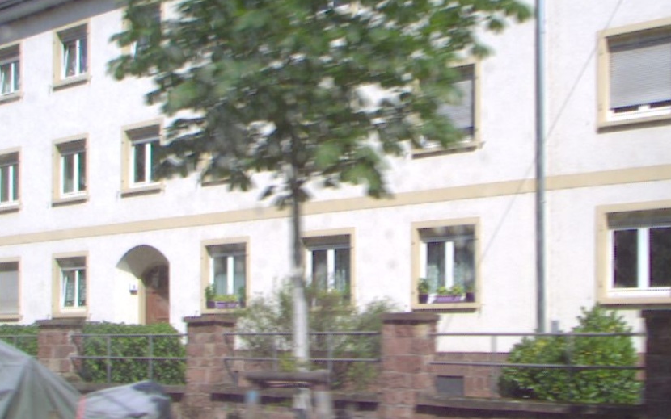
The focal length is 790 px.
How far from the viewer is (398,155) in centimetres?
616

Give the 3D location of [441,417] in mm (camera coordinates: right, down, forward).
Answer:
(1200, 2252, 8755)

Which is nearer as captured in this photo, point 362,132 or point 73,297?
point 362,132

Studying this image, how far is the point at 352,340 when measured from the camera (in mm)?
10600

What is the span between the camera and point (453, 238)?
51.5 feet

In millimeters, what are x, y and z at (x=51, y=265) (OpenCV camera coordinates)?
(-7736, 1463, 21526)

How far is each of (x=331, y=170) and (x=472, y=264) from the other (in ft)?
37.6

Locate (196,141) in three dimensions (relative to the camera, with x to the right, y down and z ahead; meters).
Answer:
(-1.02, -0.46, 5.91)

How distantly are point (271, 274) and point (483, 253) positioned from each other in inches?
193

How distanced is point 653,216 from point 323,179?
1025cm

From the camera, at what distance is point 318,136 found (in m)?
5.56

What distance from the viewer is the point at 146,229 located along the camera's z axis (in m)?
19.8

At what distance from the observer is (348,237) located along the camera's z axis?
55.3 ft

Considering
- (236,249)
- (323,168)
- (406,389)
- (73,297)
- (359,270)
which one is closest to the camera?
(323,168)

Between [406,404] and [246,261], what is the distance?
9.62 meters

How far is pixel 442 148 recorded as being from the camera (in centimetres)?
550

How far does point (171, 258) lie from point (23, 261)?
554cm

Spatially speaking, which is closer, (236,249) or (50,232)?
(236,249)

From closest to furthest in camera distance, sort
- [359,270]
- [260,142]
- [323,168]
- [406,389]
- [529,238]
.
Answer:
[323,168], [260,142], [406,389], [529,238], [359,270]

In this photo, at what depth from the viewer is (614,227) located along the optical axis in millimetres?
14099

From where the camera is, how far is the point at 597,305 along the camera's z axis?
13306 millimetres

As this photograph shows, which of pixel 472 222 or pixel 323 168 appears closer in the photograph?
pixel 323 168

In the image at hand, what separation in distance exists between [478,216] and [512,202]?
71 cm
